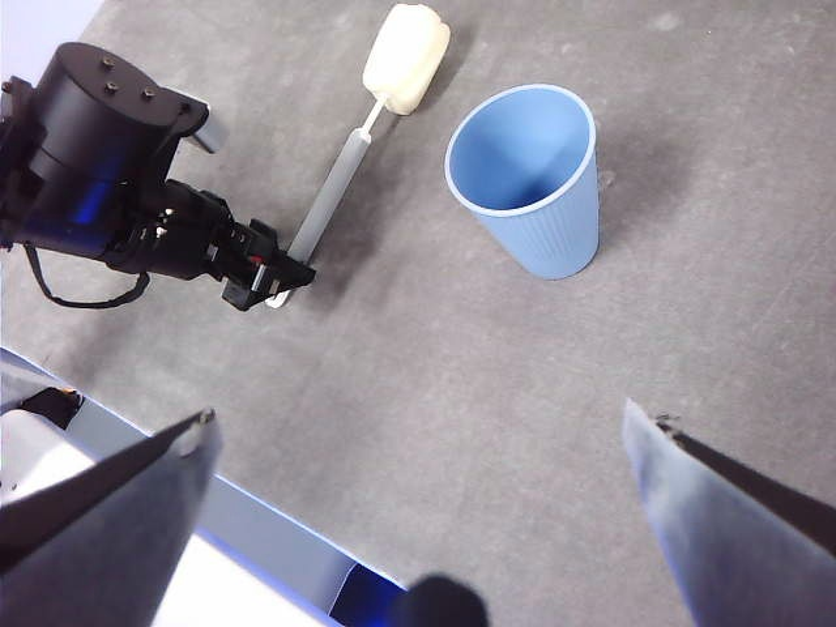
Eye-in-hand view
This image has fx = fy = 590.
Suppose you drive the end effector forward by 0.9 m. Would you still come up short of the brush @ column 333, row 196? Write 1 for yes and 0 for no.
0
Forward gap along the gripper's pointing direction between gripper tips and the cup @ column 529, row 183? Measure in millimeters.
282 mm
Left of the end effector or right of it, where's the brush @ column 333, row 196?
left
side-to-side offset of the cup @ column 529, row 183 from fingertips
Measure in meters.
0.068 m right
